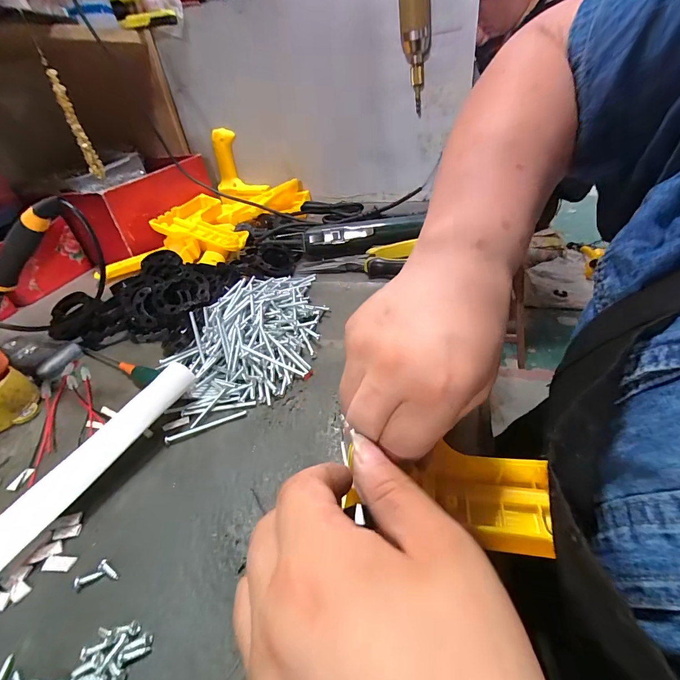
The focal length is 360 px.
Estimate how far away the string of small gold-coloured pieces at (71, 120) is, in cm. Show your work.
Endpoints: (38, 46), (100, 179)
Actual size ≈ 20.2 cm
Size in pixels = √((100 − 38)² + (179 − 46)²) = 147 px
Distance from the camera = focal length × actual size / size in pixels = 360 × 20.2 / 147 = 49.5 cm
